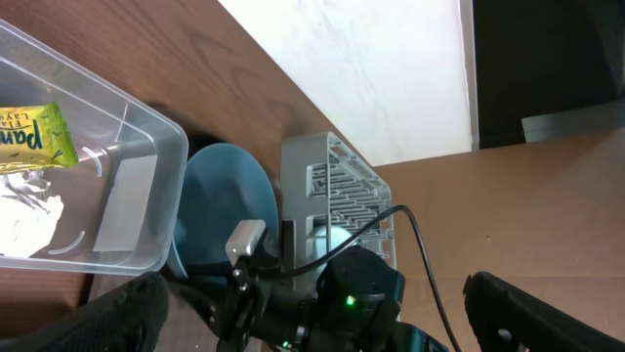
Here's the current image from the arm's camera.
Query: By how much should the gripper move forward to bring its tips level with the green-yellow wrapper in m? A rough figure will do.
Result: 0.15 m
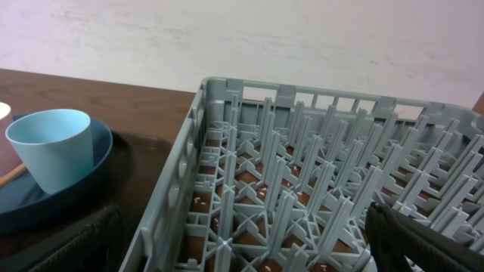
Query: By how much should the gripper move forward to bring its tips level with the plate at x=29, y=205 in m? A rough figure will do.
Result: 0.10 m
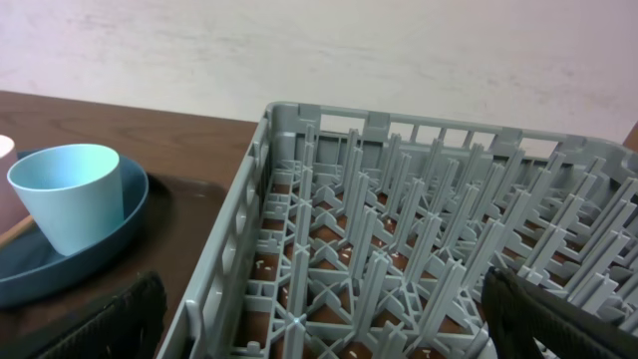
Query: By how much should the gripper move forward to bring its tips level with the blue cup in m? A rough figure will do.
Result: 0.14 m
